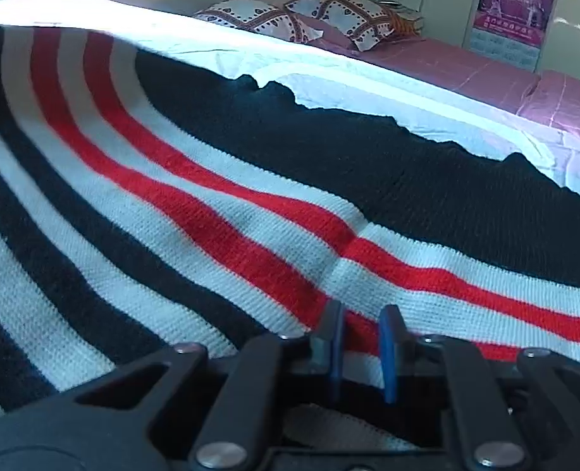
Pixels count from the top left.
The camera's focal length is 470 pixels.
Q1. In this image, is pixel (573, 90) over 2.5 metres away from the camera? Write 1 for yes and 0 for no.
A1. 0

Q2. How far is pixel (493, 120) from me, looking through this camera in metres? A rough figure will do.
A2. It's roughly 0.4 metres from the lens.

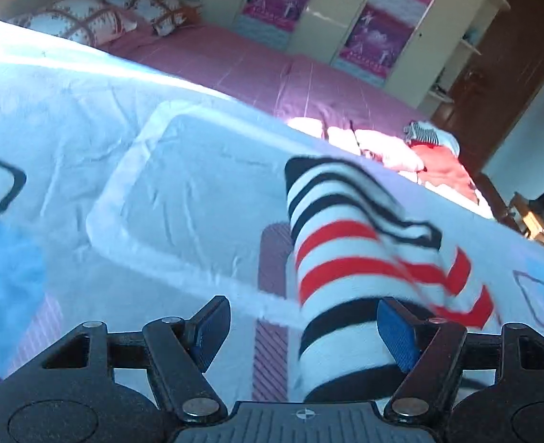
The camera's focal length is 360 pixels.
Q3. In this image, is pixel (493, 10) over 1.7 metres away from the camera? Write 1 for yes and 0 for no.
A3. 1

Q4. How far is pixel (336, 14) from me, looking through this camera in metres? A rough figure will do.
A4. It's roughly 2.2 metres from the lens.

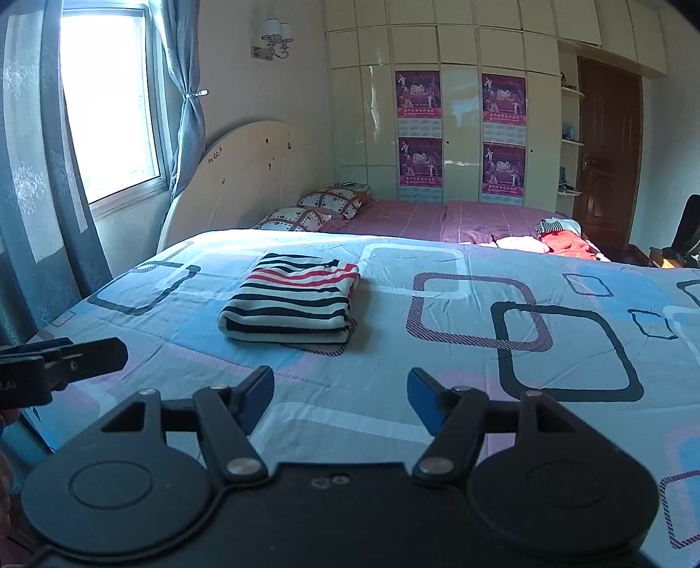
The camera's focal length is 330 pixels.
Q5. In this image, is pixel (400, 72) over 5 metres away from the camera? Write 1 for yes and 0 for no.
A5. 0

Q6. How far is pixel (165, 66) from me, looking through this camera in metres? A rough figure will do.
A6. It's roughly 1.0 metres from the lens.

